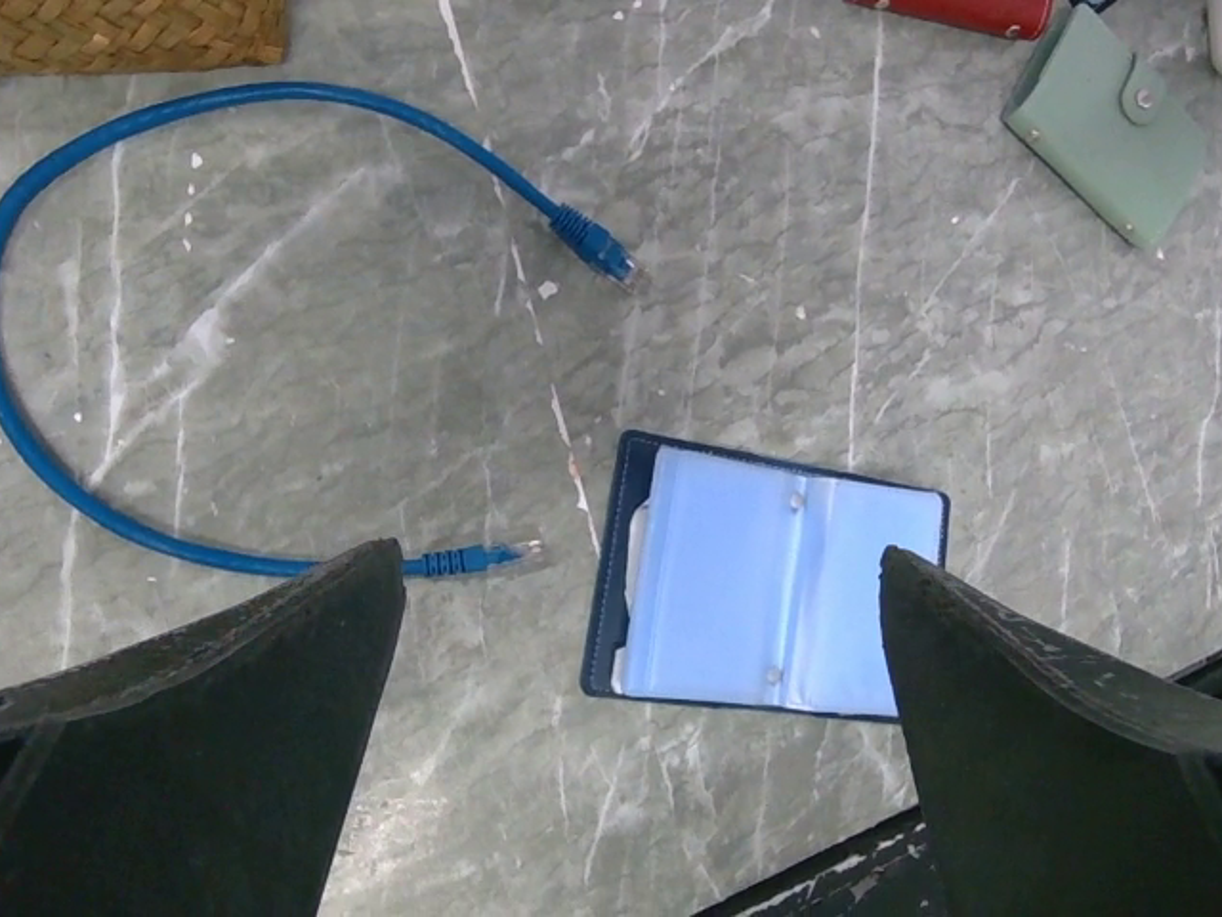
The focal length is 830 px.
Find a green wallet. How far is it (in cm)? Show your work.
Location: (1093, 113)
Opposite edges: (1033, 51), (1187, 200)
Apparent size = √((1187 − 1033)² + (200 − 51)²) = 214 px
True size ≈ 11.1 cm
Depth = focal length × true size / apparent size = 830 × 11.1 / 214 = 43.1 cm
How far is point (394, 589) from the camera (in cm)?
14.7
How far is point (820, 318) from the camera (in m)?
0.363
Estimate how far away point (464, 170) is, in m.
0.315
